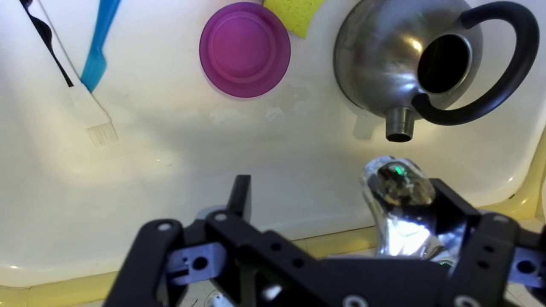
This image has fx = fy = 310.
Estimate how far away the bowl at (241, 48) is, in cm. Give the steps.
Physical span: about 12.2 cm
Opposite edges: (199, 50), (290, 50)
Apparent span = 290 - 199 = 91 px
Distance = focal length * physical span / apparent span = 310 * 12.2 / 91 = 41.6 cm
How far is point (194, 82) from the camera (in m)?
0.448
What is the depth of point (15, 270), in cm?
34.6
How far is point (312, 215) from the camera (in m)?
0.442
